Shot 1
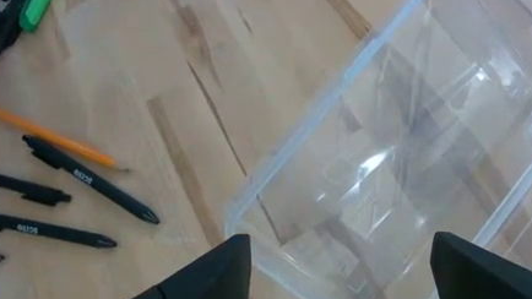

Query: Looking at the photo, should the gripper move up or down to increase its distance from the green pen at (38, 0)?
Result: Down.
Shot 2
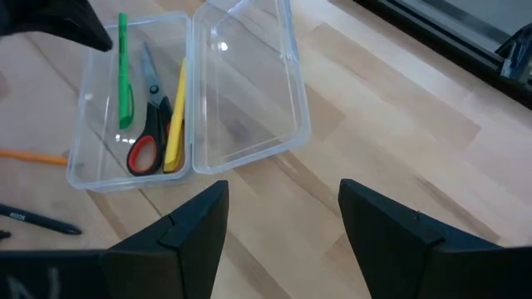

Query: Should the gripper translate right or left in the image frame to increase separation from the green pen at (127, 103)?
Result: Right.
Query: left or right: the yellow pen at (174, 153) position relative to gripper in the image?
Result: Left.
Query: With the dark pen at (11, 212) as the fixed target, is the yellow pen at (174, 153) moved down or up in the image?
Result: Down.
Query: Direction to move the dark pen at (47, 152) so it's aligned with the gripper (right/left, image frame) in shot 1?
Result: Right.
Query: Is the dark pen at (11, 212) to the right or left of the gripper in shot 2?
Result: Left.
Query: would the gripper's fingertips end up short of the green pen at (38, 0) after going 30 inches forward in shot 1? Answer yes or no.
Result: No.
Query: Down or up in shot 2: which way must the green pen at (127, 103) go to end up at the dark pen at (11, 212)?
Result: Down.
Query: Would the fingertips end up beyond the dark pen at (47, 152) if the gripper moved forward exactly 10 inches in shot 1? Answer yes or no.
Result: Yes.
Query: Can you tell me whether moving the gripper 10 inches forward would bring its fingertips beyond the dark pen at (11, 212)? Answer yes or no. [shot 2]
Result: Yes.
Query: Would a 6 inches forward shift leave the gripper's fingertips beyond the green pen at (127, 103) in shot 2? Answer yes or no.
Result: No.
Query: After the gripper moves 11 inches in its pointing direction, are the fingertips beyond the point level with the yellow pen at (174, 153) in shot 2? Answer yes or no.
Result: Yes.
